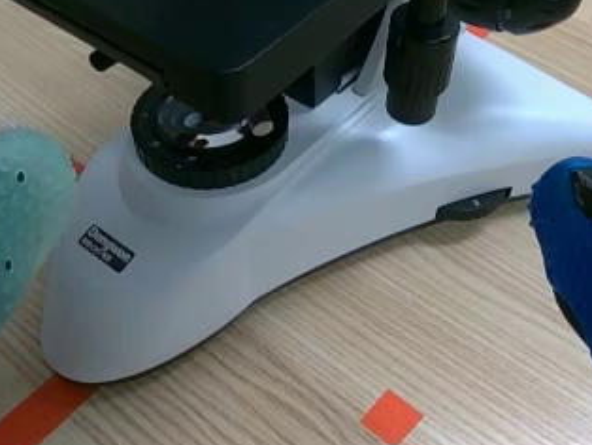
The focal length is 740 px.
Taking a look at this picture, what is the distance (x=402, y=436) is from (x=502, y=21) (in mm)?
180

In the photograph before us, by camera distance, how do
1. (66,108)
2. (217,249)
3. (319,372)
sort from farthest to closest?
(66,108) → (319,372) → (217,249)

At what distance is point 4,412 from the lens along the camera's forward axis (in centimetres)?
31.8

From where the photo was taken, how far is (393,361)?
331 mm

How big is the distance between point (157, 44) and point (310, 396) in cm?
18.7

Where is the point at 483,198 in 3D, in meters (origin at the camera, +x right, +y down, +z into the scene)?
(0.094, -0.012, 0.362)

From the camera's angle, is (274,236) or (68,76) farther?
(68,76)

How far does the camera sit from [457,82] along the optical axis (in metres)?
0.35

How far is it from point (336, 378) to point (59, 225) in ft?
0.71

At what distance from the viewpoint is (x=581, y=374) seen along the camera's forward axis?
32.5cm

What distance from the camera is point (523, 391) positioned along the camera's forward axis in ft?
1.05

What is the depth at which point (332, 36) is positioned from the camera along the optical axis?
0.653 feet

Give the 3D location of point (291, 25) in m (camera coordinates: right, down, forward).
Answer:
(-0.001, -0.050, 0.183)

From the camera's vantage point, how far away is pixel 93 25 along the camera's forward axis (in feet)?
0.62

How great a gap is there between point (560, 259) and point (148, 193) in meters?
0.21

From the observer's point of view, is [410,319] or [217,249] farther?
[410,319]

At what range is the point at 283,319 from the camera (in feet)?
1.13

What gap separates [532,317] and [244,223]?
0.481 ft

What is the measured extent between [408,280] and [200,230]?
4.44 inches

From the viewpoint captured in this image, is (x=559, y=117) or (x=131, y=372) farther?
(x=559, y=117)

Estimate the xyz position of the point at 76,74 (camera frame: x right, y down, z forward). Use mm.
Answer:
(-131, -89, 449)

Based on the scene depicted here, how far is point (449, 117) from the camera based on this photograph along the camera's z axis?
0.34 meters

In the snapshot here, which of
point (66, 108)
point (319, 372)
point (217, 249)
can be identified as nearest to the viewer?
point (217, 249)
